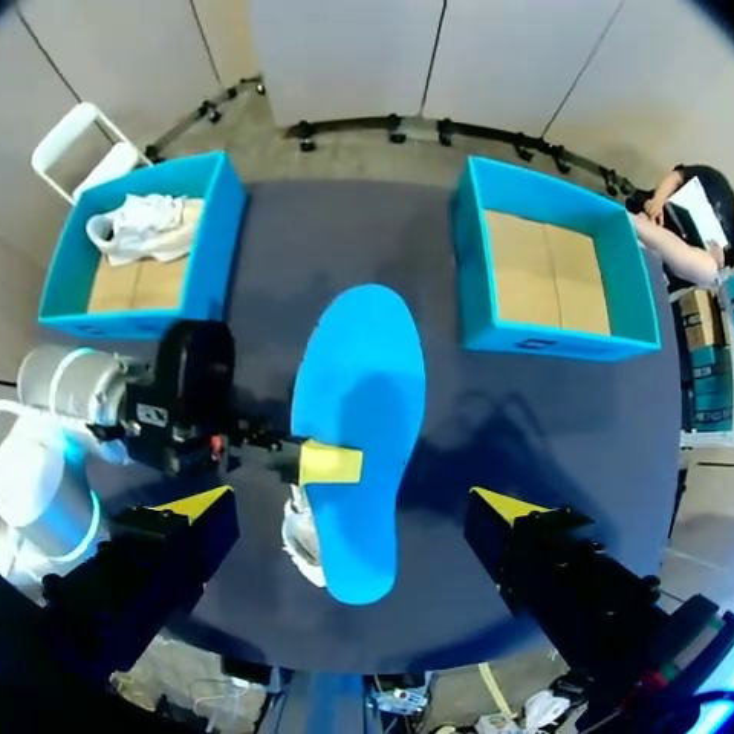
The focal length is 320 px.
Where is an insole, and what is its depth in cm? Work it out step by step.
Pixel: (360, 386)
Edges: (292, 432), (410, 452)
Size in the image = √((410 - 292)² + (452 - 432)²) = 120 px
Real size ≈ 8.0 cm
Distance = focal length · real size / size in the image = 320 · 8.0 / 120 = 21.3 cm
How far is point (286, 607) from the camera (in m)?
0.456
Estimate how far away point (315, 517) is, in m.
0.214
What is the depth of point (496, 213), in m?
0.542
